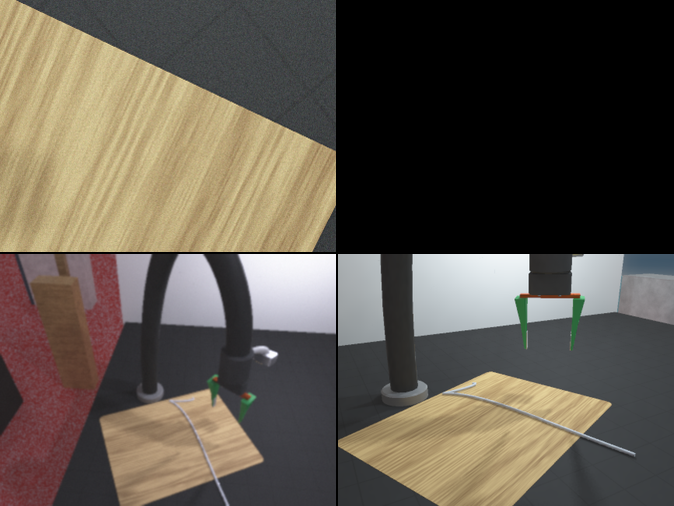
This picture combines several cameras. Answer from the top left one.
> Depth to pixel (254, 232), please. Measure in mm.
269
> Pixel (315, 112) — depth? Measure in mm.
265
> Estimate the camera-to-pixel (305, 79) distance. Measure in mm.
264
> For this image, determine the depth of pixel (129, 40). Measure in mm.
262
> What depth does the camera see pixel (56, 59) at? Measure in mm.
263
